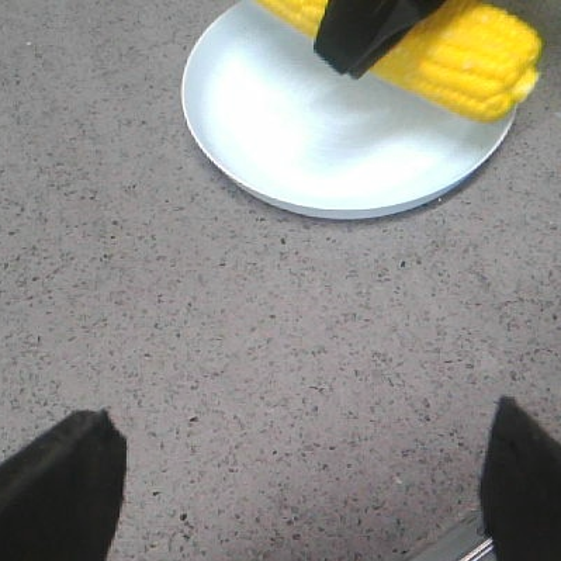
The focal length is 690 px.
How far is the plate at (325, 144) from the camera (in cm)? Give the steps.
Actual size ~ 16.6 cm
Edges: (185, 69), (456, 185)
Size in the image = sqrt((456 - 185)**2 + (185 - 69)**2) = 295 px
Distance from the camera = focal length * actual size / size in the image = 690 * 16.6 / 295 = 38.8 cm
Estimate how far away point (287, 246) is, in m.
0.35
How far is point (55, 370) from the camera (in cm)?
32.1
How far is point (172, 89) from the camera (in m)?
0.41
